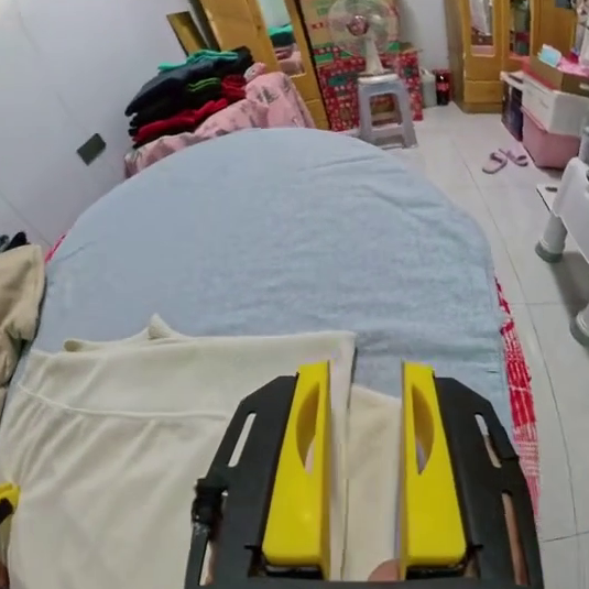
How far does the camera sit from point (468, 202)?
149.8 centimeters

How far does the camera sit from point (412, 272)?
25.0 centimeters

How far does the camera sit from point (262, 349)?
24.5 centimeters

